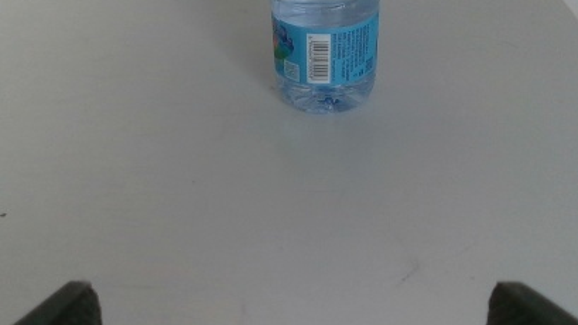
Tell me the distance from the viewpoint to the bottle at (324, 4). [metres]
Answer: 0.368 meters
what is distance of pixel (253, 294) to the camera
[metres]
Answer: 0.294 meters
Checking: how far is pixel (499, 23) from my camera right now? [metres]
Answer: 0.518 meters
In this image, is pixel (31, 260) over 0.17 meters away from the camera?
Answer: yes
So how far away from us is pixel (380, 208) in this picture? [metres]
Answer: 0.341 meters
